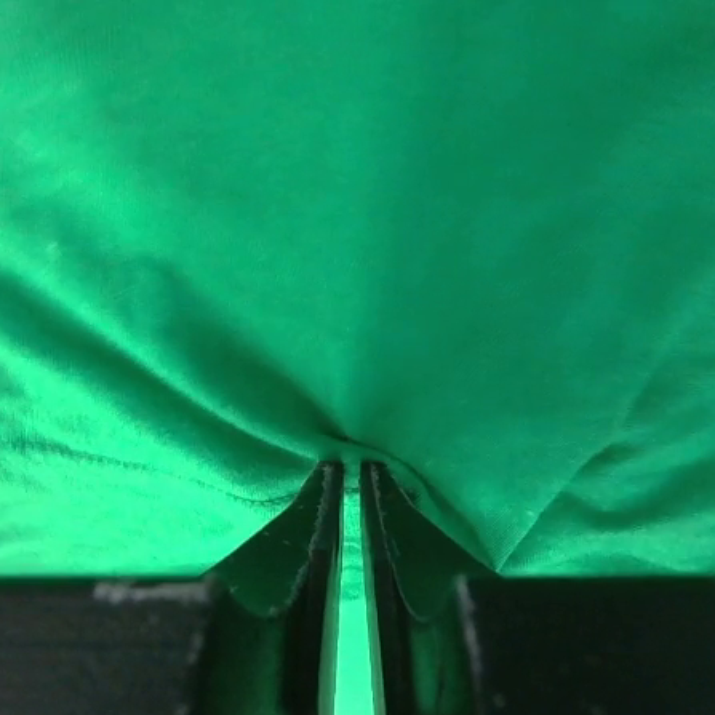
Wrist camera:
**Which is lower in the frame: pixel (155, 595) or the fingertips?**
In the frame, pixel (155, 595) appears lower than the fingertips.

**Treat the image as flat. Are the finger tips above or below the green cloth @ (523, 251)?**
In the image, the finger tips are below the green cloth @ (523, 251).

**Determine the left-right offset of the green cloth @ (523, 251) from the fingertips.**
Should be 2.8 centimetres to the right.

